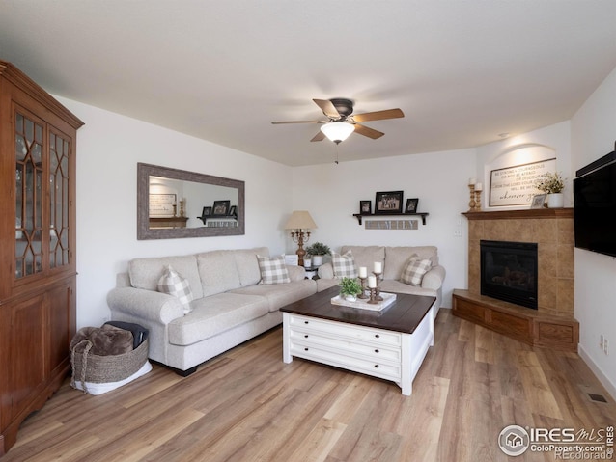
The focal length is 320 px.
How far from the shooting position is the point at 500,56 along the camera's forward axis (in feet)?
6.71

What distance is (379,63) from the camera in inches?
83.4

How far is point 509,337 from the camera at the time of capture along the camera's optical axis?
11.6 ft

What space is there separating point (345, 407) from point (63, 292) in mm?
2357

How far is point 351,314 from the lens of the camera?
269cm

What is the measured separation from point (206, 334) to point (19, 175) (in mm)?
1722

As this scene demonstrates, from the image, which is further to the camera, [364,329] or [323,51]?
[364,329]

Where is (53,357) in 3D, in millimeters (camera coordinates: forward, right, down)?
(2380, -1917, 953)

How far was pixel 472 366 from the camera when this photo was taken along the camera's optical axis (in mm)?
2834

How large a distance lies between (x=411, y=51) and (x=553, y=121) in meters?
2.44

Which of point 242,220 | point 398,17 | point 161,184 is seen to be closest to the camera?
point 398,17

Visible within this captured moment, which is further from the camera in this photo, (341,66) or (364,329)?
(364,329)

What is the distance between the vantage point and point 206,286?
356cm

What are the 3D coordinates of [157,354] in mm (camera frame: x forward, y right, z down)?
(2772, -1317, 1085)

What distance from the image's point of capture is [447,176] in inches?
187

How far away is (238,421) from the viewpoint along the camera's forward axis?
2071 millimetres

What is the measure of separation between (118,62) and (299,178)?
3.99 metres

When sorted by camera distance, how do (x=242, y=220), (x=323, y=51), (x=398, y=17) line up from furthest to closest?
1. (x=242, y=220)
2. (x=323, y=51)
3. (x=398, y=17)

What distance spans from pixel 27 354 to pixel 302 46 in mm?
2605

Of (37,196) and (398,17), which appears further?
(37,196)

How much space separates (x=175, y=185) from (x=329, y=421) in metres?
2.99

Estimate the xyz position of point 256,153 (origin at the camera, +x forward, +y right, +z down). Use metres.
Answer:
(4.85, -0.79, -1.19)

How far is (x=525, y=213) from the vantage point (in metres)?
3.68
